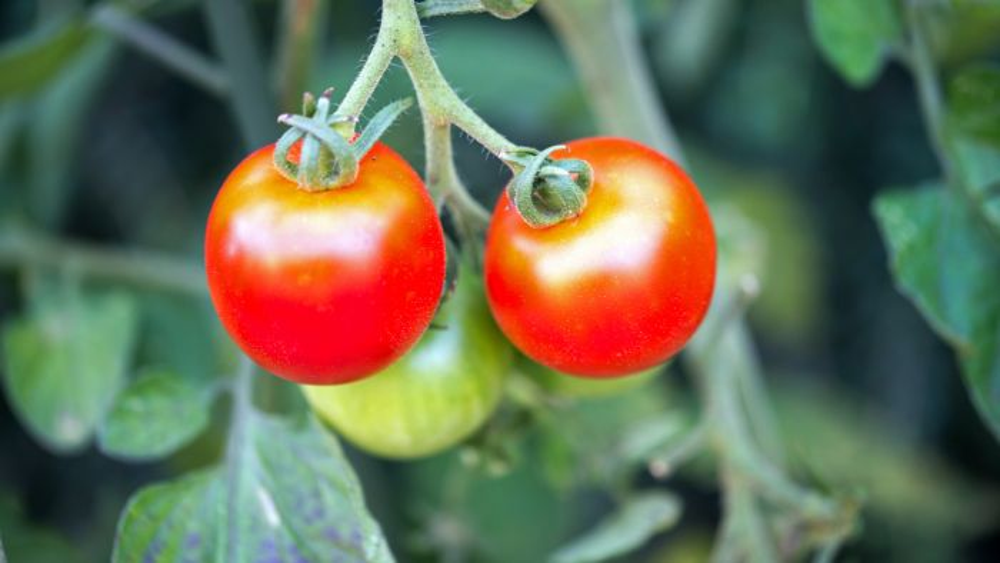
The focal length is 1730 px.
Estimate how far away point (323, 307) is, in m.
0.24
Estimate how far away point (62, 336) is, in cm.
41.7
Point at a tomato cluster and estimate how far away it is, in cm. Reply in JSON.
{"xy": [393, 267], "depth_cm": 24.4}
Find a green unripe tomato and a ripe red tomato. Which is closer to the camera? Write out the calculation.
Green unripe tomato: pixel (426, 383), depth ≈ 29.2 cm
Ripe red tomato: pixel (325, 266), depth ≈ 24.0 cm
Comparison: 24.0 < 29.2
Answer: ripe red tomato
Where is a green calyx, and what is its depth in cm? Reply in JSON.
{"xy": [329, 143], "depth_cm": 23.8}
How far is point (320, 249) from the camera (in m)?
0.24
